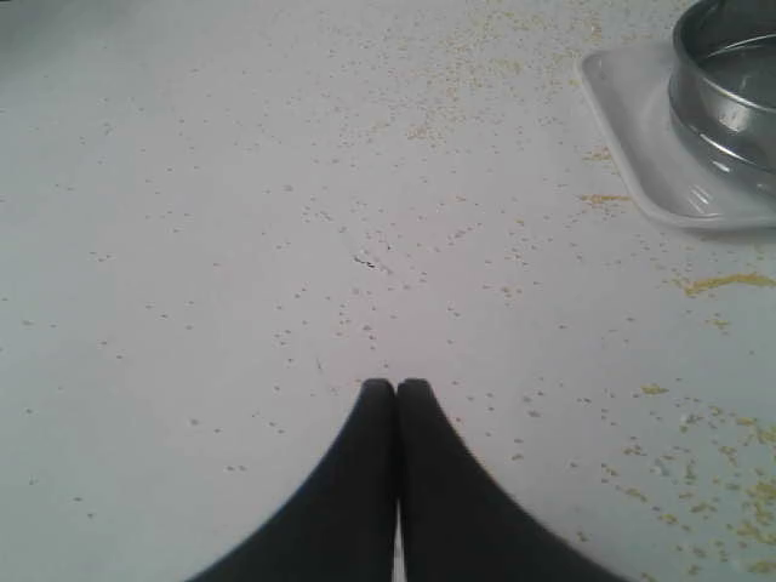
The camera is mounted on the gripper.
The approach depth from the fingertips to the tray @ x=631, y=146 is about 0.269m.
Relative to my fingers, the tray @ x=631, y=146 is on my right.
